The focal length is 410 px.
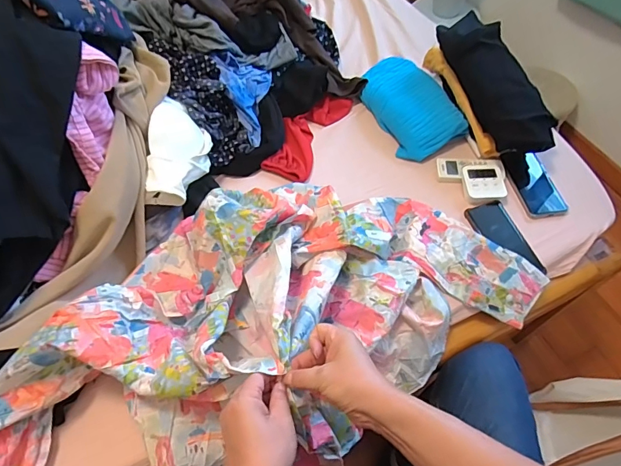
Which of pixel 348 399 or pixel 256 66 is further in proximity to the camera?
pixel 256 66

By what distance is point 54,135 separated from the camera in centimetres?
57.8

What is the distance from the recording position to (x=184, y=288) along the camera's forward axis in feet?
2.275

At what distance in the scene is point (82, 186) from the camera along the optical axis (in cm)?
63.6

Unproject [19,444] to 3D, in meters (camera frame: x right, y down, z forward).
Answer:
(-0.383, 0.278, 0.544)

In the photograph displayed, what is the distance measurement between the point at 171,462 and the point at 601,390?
1.001 m

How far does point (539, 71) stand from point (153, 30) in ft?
4.473

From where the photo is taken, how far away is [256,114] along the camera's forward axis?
0.871 meters

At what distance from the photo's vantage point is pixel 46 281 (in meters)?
0.626

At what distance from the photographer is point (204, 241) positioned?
0.647 m

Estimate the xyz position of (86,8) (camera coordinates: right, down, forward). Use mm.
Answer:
(-346, -347, 642)

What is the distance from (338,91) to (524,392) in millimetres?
702

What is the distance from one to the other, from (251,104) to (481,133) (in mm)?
472

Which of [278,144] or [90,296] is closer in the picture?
[90,296]

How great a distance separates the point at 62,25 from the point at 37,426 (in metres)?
0.560

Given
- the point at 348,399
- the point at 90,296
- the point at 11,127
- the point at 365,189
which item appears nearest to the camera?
the point at 348,399

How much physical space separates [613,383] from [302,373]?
3.091ft

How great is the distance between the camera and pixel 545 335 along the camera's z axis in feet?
3.814

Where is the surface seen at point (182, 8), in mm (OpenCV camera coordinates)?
(-260, -457, 843)

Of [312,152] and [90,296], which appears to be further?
[312,152]

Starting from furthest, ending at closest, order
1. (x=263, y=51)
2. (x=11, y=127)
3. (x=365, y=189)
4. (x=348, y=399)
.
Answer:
(x=263, y=51) > (x=365, y=189) > (x=11, y=127) > (x=348, y=399)

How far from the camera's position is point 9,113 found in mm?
530

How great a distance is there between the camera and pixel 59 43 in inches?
22.47
